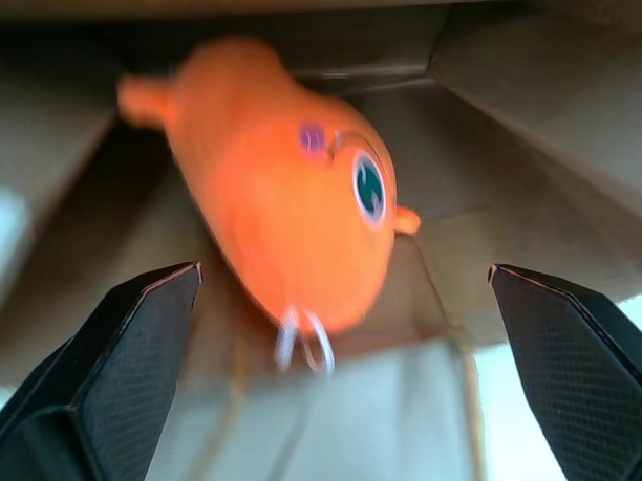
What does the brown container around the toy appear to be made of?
Paper or cardboard
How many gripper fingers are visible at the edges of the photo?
Two gripper fingers are visible.
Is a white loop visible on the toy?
Yes, it is.
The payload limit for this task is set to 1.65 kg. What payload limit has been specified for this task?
1.65 kg
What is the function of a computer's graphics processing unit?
It performs many calculations in parallel, particularly those needed to render images.
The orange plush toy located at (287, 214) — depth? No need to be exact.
about 5 inches
